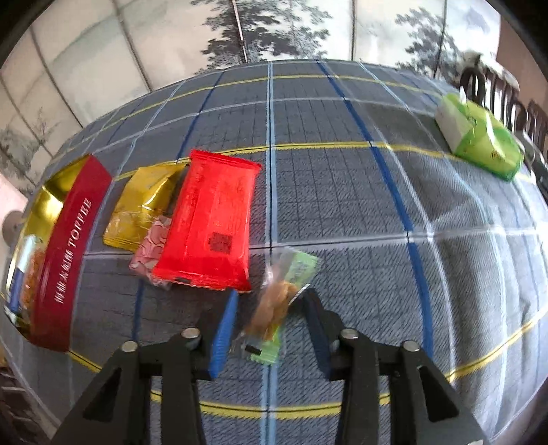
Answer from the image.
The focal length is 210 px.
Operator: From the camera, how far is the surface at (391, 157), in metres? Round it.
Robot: 0.18
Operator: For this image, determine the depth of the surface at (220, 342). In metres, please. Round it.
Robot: 0.07
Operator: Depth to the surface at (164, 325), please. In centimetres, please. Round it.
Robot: 12
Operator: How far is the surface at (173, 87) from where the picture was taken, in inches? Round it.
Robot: 15
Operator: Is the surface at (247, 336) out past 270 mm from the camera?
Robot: nope
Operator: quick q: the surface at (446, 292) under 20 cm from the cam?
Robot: yep
